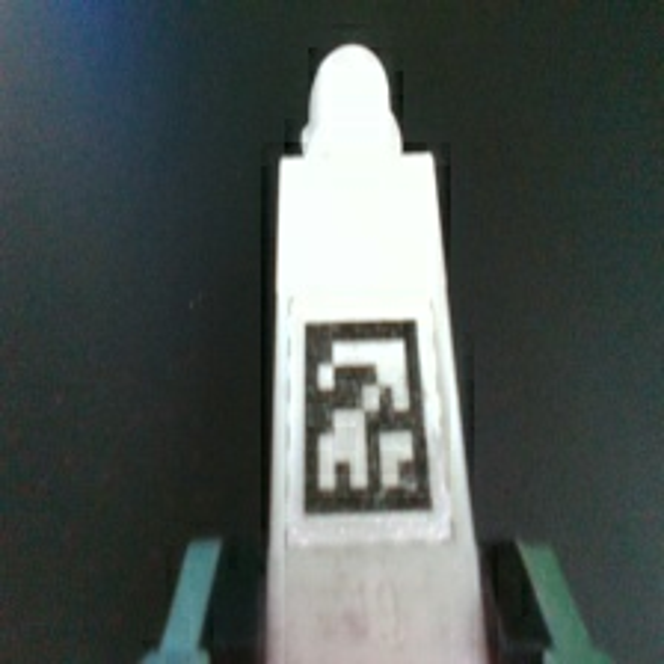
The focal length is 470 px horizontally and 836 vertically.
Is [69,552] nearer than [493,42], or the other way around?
[69,552]

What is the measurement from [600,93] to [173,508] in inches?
5.26

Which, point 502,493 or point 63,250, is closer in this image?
point 502,493

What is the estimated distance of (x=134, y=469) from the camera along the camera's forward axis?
0.11 metres

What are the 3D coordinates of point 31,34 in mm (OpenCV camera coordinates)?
(-109, -59, 167)

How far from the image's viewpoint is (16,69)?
0.16 metres

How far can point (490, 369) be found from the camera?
0.363 ft

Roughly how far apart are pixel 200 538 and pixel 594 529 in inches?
3.29

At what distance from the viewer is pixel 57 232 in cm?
13.6

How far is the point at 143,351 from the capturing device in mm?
120

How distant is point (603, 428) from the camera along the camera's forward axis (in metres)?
0.10

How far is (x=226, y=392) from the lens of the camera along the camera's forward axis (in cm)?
11.4

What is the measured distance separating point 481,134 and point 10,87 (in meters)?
0.15

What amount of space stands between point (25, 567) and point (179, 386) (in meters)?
0.04

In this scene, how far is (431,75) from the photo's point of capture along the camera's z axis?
5.66 inches

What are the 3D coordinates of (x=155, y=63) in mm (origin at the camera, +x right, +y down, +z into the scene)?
(-60, -49, 156)

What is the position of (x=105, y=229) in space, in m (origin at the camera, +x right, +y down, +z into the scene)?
(-0.066, -0.016, 0.135)

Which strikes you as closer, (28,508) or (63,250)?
(28,508)

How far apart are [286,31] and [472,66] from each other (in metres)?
0.06

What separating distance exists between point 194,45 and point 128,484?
0.288 feet

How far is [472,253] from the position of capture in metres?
0.12
